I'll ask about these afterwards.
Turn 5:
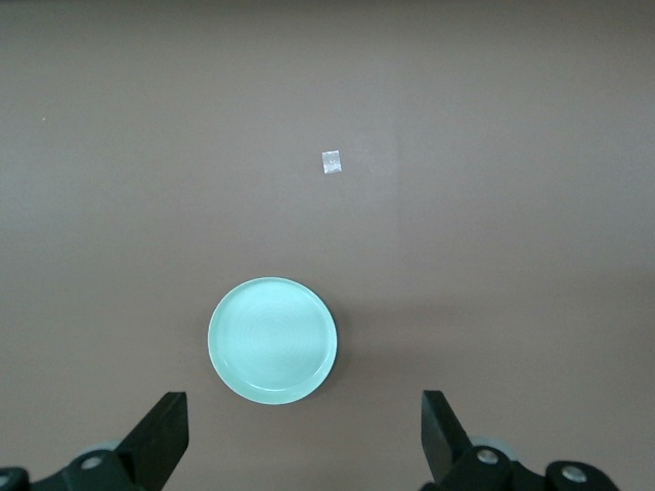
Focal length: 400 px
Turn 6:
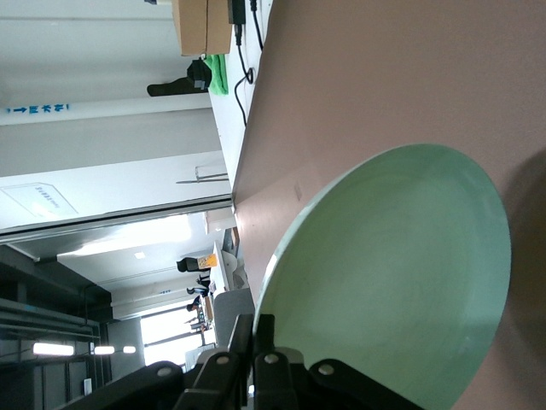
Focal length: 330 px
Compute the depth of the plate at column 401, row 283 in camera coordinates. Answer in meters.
0.18 metres

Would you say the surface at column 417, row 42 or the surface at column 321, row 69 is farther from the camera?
the surface at column 321, row 69

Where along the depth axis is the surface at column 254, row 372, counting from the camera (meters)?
0.11 metres

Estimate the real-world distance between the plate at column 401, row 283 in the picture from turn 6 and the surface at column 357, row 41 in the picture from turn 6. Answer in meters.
0.25 metres

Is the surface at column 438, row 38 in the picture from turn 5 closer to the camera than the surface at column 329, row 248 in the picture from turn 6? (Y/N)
N

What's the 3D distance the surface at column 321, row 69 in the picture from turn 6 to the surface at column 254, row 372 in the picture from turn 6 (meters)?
0.38 metres

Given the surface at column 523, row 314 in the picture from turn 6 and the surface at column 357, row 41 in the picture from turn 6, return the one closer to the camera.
the surface at column 523, row 314 in the picture from turn 6

